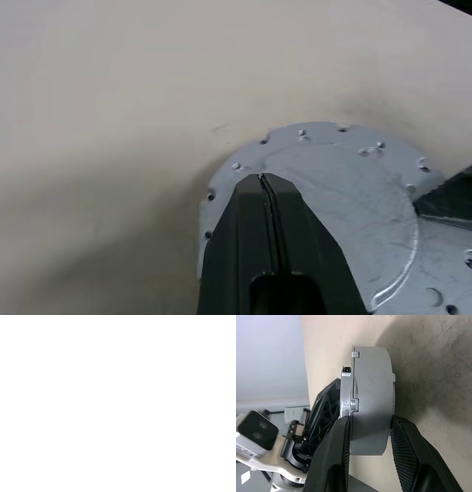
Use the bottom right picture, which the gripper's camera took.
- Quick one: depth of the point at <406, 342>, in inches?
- Maybe 4.5 in.
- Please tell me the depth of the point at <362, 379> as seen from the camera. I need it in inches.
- About 3.5 in.
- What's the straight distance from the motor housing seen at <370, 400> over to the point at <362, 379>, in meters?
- Approximately 0.014 m.
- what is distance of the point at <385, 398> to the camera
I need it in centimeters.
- About 8.7 cm from the camera.
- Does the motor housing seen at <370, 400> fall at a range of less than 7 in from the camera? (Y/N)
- Y
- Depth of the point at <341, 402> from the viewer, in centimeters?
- Its depth is about 9.6 cm.
